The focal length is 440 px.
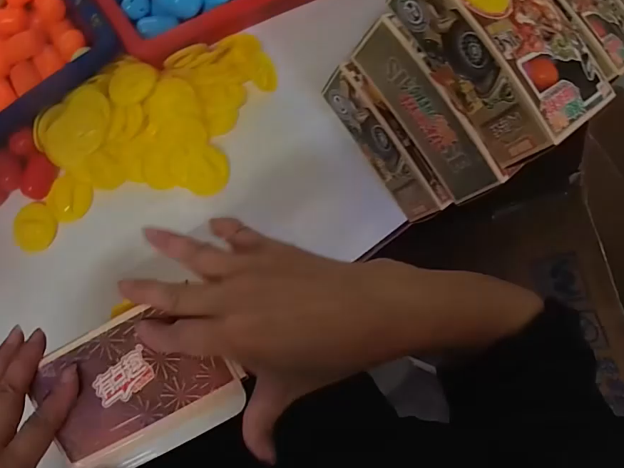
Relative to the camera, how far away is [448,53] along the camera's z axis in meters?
0.329

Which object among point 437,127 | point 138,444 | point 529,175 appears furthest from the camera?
point 529,175

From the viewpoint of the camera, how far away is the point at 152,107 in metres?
0.415

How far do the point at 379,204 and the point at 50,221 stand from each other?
35.5cm

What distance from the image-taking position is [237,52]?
0.465 metres

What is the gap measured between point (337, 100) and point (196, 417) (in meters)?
0.359

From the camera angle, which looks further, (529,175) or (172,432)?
(529,175)

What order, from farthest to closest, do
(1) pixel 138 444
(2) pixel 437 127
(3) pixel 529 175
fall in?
(3) pixel 529 175 > (2) pixel 437 127 > (1) pixel 138 444

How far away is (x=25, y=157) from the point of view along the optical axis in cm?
37.1

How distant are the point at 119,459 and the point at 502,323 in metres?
0.253

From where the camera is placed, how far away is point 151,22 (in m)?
0.392

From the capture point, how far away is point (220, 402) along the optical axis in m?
0.239

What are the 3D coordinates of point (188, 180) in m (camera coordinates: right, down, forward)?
(-0.124, -0.054, 0.426)

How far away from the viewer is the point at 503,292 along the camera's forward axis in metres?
0.267

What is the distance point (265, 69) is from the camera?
1.538 ft

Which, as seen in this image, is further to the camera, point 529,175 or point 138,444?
point 529,175

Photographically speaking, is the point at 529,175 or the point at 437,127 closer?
the point at 437,127

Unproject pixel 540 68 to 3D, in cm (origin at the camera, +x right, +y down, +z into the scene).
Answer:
(19.2, -14.2, 31.6)

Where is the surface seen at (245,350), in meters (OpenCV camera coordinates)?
(-0.029, 0.051, 0.189)

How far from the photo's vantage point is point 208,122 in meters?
0.433

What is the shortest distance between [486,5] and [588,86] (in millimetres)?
117

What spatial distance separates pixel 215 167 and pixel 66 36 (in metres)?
0.227

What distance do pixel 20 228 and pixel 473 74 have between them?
0.449 m
